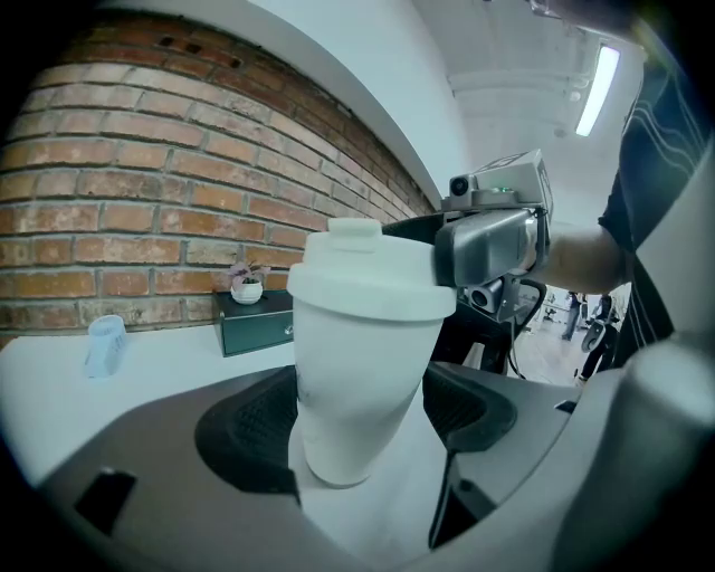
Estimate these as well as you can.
Prompt: Tell me how far into the scene the white bottle at x=350, y=387 sits, measured from the camera. [cm]
Response: 6.2 cm

Prompt: How far is pixel x=413, y=196 from me, looking through this camera? [cm]
Response: 91.3 cm

Prompt: Does pixel x=288, y=334 lie farther from the camera than pixel x=341, y=148?
Response: no

Prompt: Can you tell me which is farther away, pixel x=438, y=401 or pixel x=350, y=206?
Response: pixel x=350, y=206

Prompt: What's the camera depth reading for pixel x=316, y=161? [cm]
Response: 41.3 cm

Prompt: What's the distance from my viewpoint to pixel x=277, y=220? [cm]
Response: 37.8 cm

